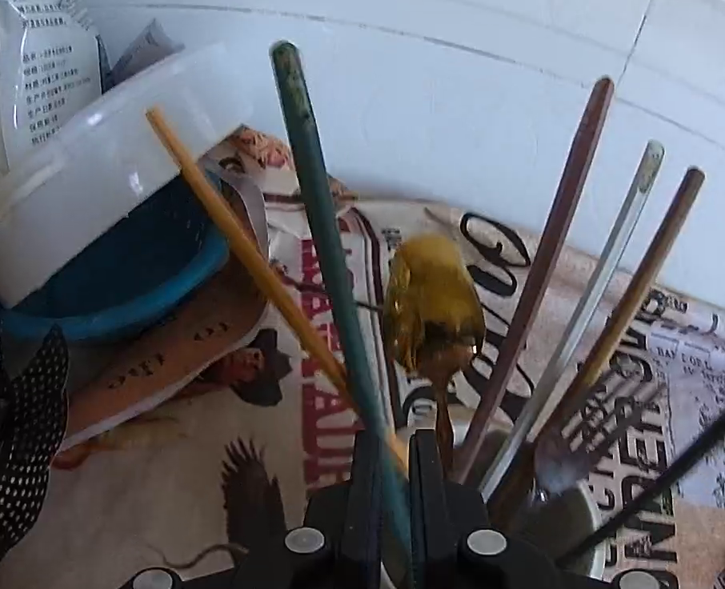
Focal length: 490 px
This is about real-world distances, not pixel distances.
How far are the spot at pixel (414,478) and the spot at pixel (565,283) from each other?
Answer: about 28.0 centimetres
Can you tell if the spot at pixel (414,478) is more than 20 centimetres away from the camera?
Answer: no
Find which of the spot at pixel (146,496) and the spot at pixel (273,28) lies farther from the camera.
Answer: the spot at pixel (273,28)
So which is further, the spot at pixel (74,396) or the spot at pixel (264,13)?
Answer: the spot at pixel (264,13)
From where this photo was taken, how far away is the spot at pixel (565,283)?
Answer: about 33.7 centimetres
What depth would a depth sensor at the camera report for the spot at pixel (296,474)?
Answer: about 24.5 centimetres
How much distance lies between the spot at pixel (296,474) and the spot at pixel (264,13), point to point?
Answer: about 28.6 centimetres
